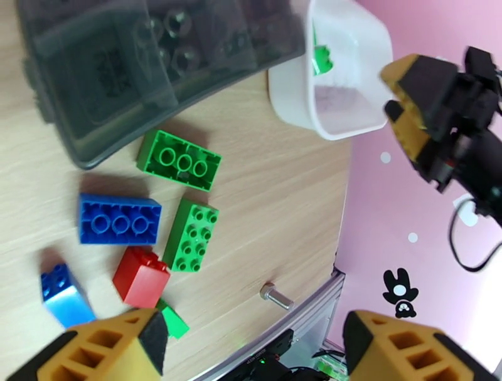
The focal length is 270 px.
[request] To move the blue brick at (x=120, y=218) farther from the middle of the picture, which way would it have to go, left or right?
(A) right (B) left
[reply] (B)
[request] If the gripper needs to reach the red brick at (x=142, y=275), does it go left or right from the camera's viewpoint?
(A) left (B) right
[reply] (A)
